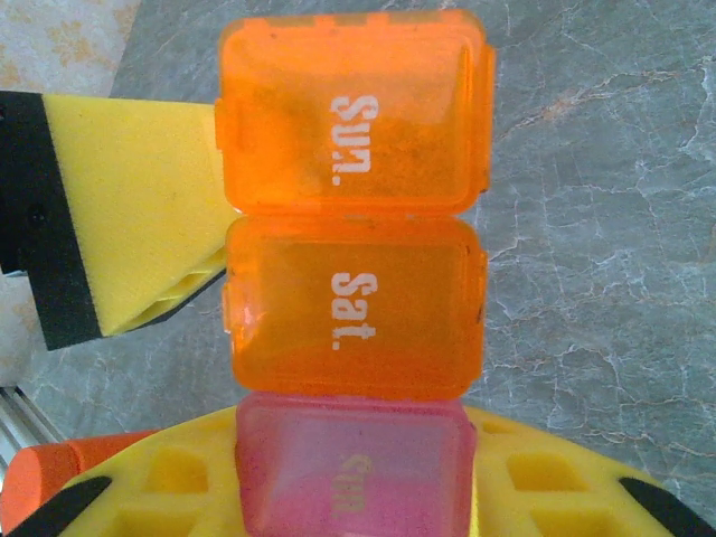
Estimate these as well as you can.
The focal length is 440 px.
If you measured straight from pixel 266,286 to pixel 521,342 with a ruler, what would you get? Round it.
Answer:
approx. 18 cm
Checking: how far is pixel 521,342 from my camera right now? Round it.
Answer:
approx. 22 cm
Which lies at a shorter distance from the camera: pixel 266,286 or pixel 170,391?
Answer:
pixel 266,286
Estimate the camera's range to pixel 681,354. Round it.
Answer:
approx. 18 cm
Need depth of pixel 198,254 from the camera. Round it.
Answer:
approx. 10 cm
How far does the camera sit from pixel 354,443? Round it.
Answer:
approx. 7 cm
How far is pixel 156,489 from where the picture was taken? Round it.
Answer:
approx. 7 cm
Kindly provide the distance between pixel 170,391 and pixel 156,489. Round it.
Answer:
approx. 33 cm
